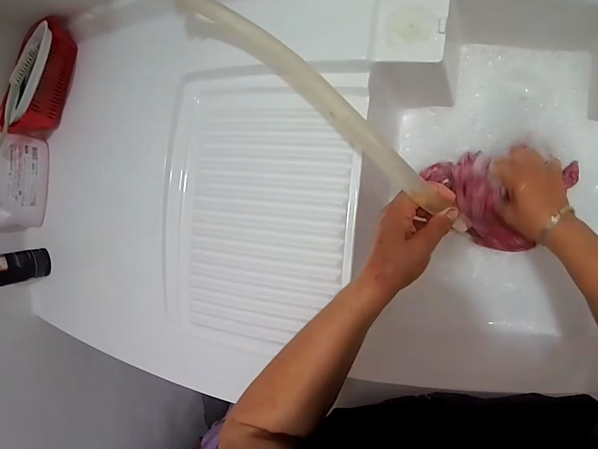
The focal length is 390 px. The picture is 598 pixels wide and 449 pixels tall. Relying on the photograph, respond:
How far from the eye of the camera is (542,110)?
18.12 inches

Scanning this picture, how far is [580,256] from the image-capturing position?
1.055ft

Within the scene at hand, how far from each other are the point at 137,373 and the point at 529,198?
967 mm

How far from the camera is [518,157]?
0.41 meters

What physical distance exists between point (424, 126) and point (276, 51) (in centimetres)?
28.2

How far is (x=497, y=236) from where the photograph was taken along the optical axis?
460mm

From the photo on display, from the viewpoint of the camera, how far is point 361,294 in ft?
1.19

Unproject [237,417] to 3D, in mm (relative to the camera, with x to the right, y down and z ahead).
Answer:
(-71, 183, 341)

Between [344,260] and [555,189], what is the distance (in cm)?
26.6

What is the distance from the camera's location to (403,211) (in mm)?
367

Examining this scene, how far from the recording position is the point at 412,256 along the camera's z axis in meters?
0.36

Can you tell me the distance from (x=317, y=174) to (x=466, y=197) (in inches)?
7.32

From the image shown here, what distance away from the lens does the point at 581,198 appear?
461 mm

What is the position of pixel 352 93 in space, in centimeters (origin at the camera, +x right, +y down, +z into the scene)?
(5.8, -15.7, 44.3)

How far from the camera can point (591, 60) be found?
0.40 metres

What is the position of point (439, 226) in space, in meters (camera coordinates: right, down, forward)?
(0.137, 0.002, 0.360)

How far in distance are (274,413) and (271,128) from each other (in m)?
0.32
